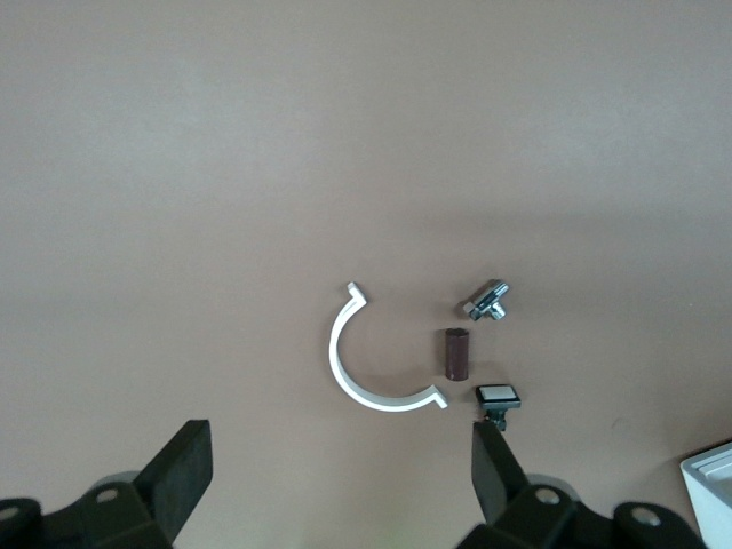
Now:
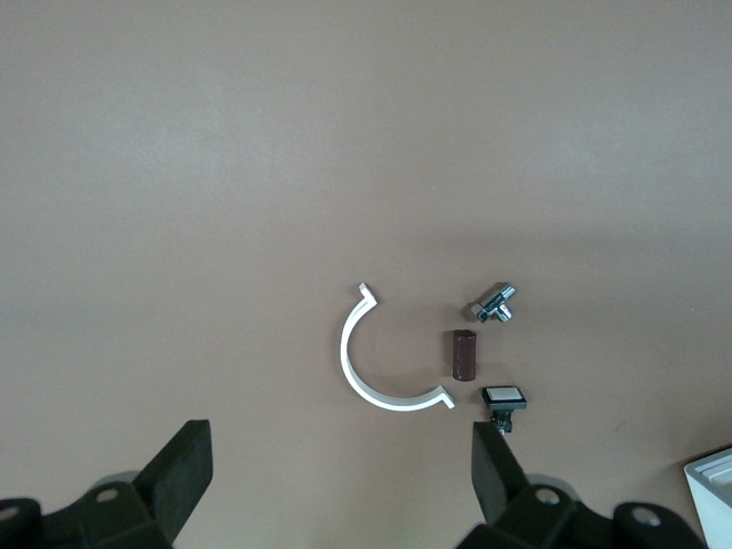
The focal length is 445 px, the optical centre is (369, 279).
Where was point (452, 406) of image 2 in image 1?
[445, 406]
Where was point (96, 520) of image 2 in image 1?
on the gripper
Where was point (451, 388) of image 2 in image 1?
[444, 387]
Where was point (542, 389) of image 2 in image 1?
[537, 387]
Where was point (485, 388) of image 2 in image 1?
[478, 387]
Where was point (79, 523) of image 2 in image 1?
on the gripper
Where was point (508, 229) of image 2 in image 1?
[501, 224]
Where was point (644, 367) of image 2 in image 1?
[641, 364]
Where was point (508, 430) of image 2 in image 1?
[502, 429]
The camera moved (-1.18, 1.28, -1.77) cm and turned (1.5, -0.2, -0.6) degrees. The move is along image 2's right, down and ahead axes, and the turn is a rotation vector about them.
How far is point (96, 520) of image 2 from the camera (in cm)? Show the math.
Same point in image 1: it moves with the camera, so can't triangulate
Depth by eye: about 9.6 cm
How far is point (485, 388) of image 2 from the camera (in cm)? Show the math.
Same point in image 1: (478, 387)
Lens distortion: small
Corrected for the turn = (478, 387) rotated by (-1.5, 0.2, 0.6) degrees = (479, 401)
Parallax in y = 401 - 388 = 13 px
Pixels from centre = 401 - 279 = 122 px
Depth = (focal length * move down - pixels from centre * move ahead) / parallax = (445 * 1.28 - 122 * (-1.77)) / 13 = (569.6 - (-215.94)) / 13 = 785.54 / 13 = 60.4 cm
